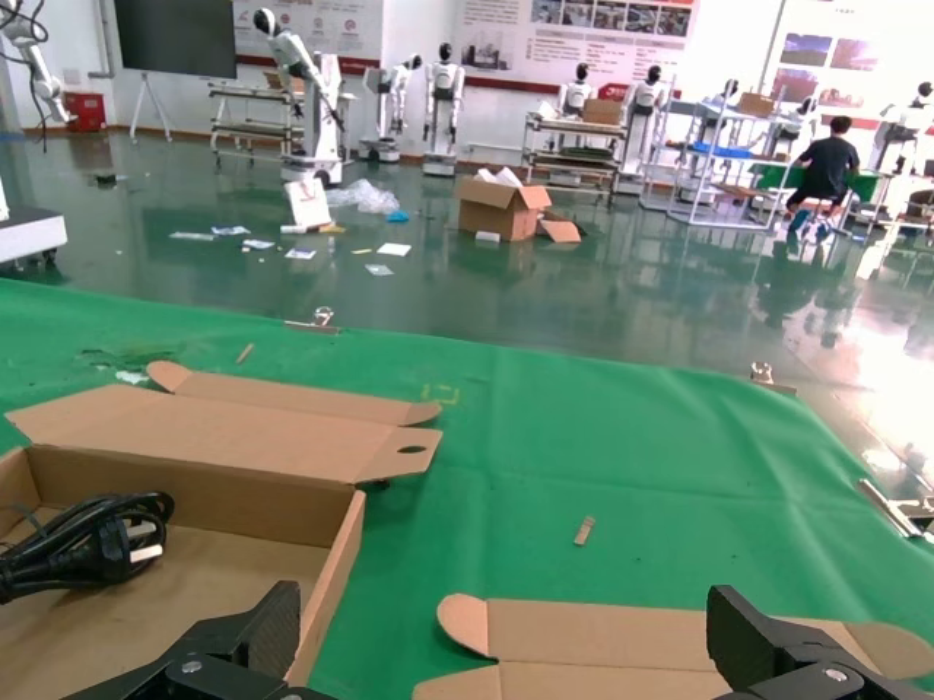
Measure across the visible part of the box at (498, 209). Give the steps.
Real size ≈ 55.6 cm
Opposite edges: (461, 205), (537, 215)
Apparent size = √((537 − 461)² + (215 − 205)²) = 77 px
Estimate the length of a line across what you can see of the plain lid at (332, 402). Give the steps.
Real size ≈ 29.0 cm
Opposite edges: (148, 374), (432, 418)
Apparent size = √((432 − 148)² + (418 − 374)²) = 287 px
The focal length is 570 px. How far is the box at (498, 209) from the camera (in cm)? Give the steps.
Distance = focal length × real size ÷ apparent size = 570 × 55.6 ÷ 77 = 411.6 cm
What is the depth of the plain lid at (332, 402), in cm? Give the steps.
Distance = focal length × real size ÷ apparent size = 570 × 29.0 ÷ 287 = 57.6 cm
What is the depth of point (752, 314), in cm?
331.2
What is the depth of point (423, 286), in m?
3.205
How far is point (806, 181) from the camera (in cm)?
471.6
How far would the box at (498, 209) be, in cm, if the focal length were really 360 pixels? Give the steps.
Distance = focal length × real size ÷ apparent size = 360 × 55.6 ÷ 77 = 259.9 cm
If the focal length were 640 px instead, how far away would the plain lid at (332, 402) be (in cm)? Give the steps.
Distance = focal length × real size ÷ apparent size = 640 × 29.0 ÷ 287 = 64.7 cm
